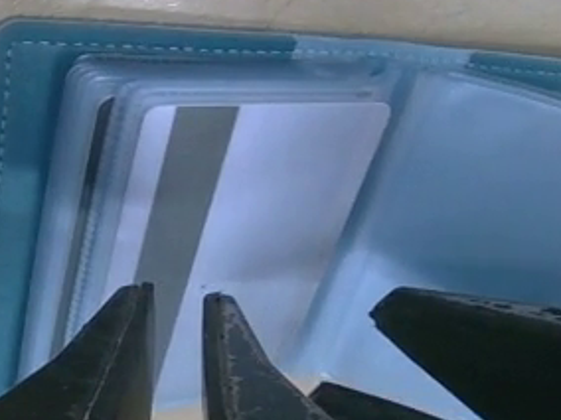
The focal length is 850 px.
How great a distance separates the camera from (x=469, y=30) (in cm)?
18.8

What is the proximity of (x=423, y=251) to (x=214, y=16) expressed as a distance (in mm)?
82

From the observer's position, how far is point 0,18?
0.141m

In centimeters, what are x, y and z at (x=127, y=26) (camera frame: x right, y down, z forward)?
(-2.8, -3.3, 15.0)

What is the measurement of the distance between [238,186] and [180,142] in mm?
18

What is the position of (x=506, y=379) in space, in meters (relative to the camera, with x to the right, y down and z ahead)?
(0.047, 0.036, 0.184)

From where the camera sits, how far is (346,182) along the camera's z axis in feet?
0.603

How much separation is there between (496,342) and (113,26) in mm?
101

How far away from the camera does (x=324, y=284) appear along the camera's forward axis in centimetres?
20.9

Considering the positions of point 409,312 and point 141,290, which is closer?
point 141,290

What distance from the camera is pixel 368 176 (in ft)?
0.637

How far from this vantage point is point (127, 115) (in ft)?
0.487

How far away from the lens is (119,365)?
0.105 meters

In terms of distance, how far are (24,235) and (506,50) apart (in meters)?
0.115

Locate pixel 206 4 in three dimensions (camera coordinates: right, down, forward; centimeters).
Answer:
(-1.4, -3.8, 15.6)

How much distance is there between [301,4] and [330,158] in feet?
0.106

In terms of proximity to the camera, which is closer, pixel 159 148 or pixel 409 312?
pixel 159 148

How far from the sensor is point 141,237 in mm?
167

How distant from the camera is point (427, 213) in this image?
202mm
